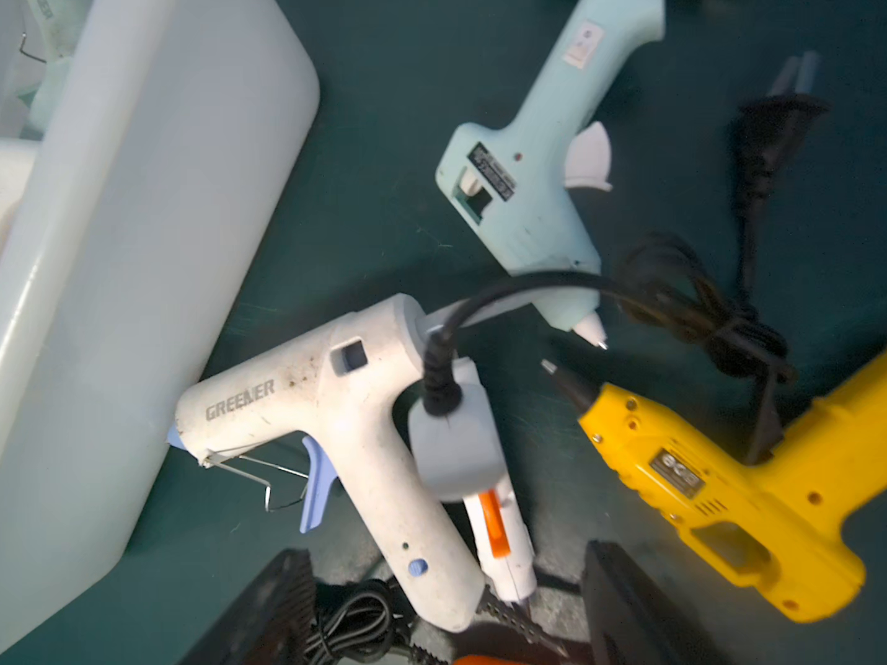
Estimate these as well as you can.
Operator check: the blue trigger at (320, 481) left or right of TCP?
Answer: For the blue trigger at (320, 481), it's left.
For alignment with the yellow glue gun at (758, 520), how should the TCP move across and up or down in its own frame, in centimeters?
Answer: You'd move 12.2cm to the right and 4.2cm down.
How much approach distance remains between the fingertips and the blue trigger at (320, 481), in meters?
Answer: About 0.099m.
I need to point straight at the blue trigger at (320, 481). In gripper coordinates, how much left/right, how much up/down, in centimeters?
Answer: You'd move 6.2cm to the left and 7.0cm down.
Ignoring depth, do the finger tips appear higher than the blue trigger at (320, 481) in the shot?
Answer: No.
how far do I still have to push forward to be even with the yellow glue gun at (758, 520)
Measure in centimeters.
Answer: 5.3cm ahead.
